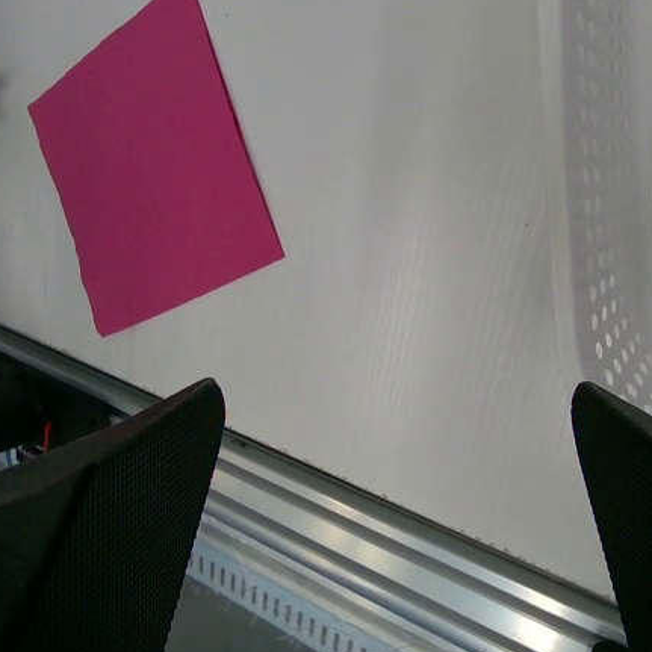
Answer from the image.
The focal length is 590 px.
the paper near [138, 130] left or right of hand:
left
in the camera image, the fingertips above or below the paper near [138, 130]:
below
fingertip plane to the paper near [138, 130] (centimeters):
29.9
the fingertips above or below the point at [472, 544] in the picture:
above
